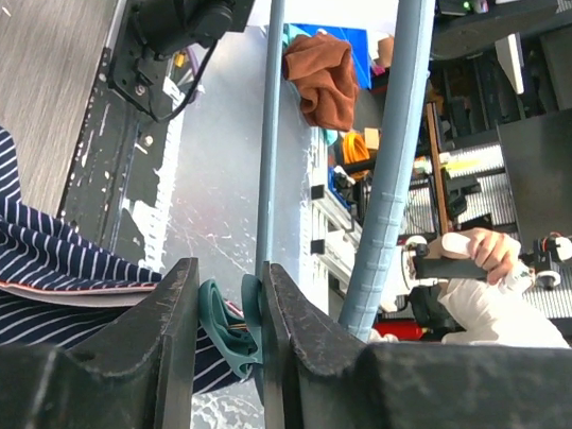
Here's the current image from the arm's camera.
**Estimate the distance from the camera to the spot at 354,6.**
Somewhere near 47.7 cm.

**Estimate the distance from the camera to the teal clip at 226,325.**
Somewhere near 13.6 cm.

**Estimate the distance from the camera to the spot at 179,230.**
Somewhere near 51.4 cm.

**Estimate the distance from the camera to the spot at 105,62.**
Somewhere near 45.3 cm.

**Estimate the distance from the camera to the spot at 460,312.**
Somewhere near 118.6 cm.

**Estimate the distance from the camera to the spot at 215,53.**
Somewhere near 66.3 cm.

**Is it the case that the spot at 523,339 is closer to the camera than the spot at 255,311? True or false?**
false

